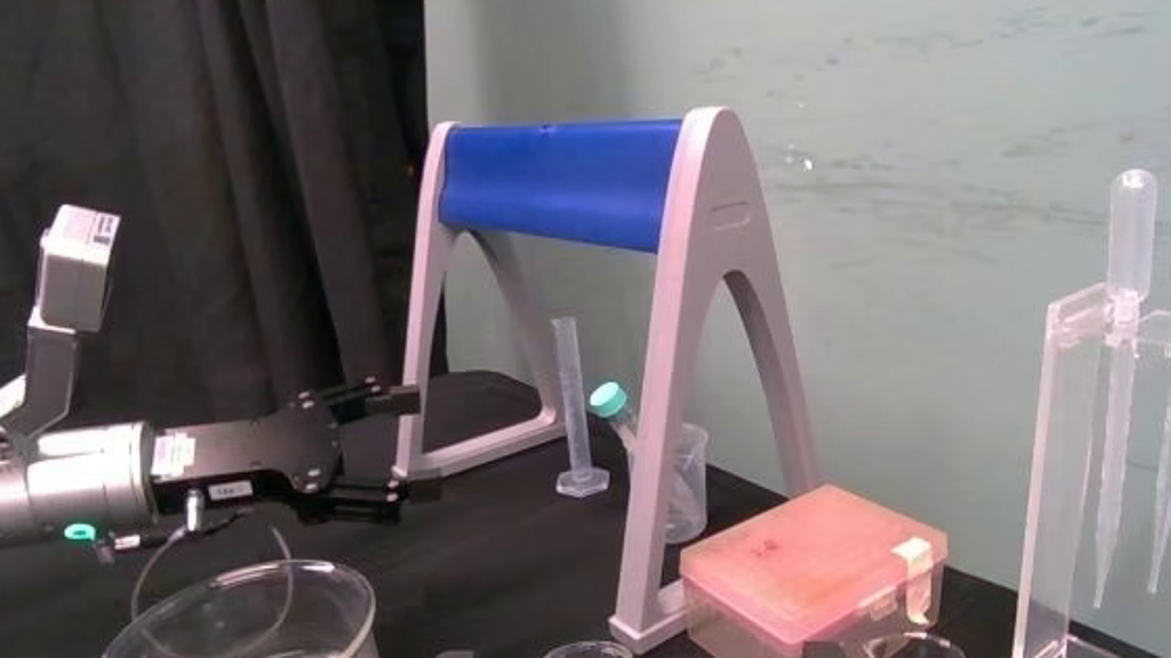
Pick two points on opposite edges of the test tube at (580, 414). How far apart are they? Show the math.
Actual span ≈ 11.3 cm
Edge pixels: (579, 349), (582, 495)
Span in pixels = √((582 - 579)² + (495 - 349)²) = 146 px
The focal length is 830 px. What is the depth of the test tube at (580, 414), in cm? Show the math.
Distance from the camera = focal length · actual span / span in pixels = 830 · 11.3 / 146 = 64.2 cm
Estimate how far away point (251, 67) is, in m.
1.003
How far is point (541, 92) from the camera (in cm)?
118.4
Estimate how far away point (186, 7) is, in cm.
103.7
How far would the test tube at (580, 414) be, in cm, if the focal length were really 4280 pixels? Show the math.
Distance from the camera = focal length · actual span / span in pixels = 4280 · 11.3 / 146 = 331.3 cm
